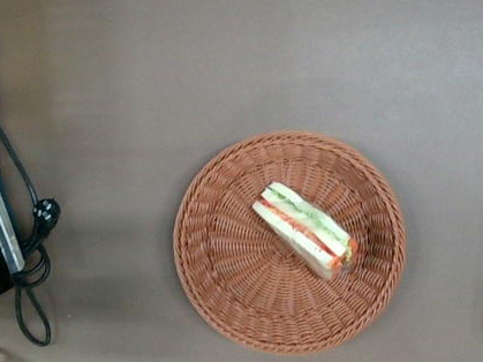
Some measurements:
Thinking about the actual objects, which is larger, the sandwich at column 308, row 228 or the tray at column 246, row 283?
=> tray
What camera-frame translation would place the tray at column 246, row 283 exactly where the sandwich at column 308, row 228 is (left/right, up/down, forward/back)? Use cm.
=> right by 6.8 / up by 7.7 / back by 11.1
